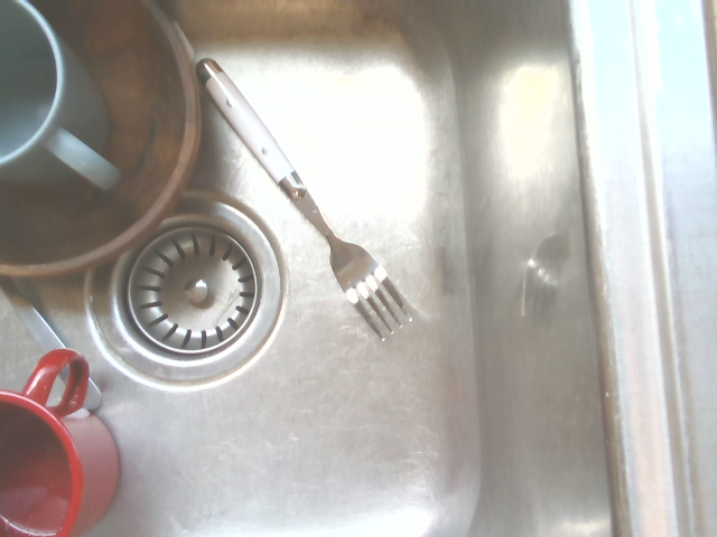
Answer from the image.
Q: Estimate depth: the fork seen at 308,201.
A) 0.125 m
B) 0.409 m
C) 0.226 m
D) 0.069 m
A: B
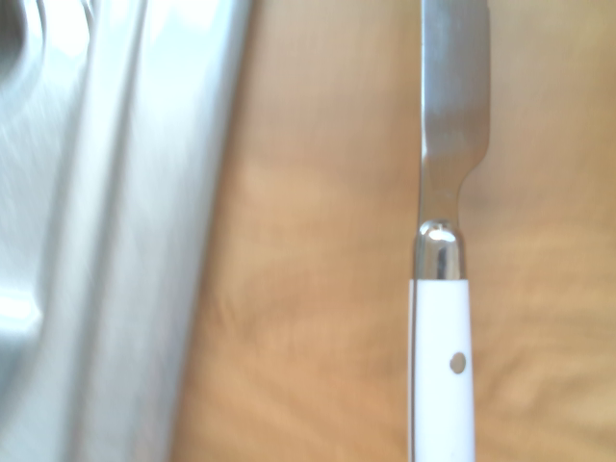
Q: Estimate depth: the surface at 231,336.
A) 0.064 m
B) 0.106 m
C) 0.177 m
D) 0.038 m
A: C
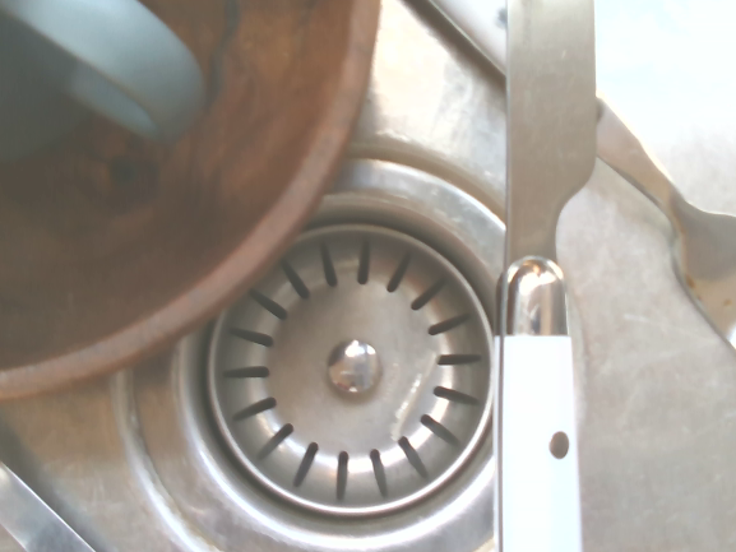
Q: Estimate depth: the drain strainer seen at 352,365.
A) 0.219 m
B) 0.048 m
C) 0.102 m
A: A
